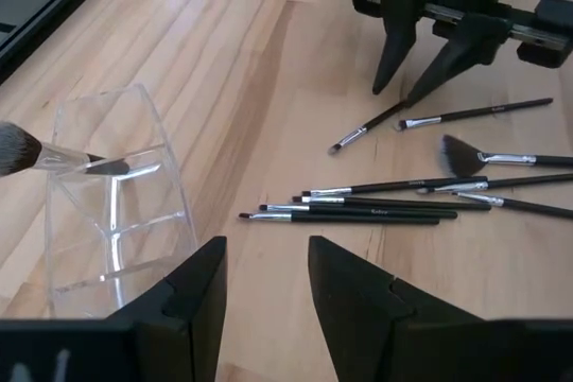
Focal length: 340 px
Q1. do i go right to grab the brush @ (465, 159)? (Y/N)
A1. Y

Q2. How far is the long dark handle @ (538, 208) beyond where the jaws currently end, along the gripper axis?
A2. about 13.0 cm

Q3. Robot self-check: advance 8 cm in gripper direction; still short of the brush @ (465, 159)? (Y/N)
A3. Y

Q4. If the gripper moves 8 cm in the direction it points, is it still short of the silver ferrule @ (486, 157), or not? (Y/N)
A4. Y

Q5. Should the TCP slide left or right to align with the long dark handle @ (538, 208)?
A5. right

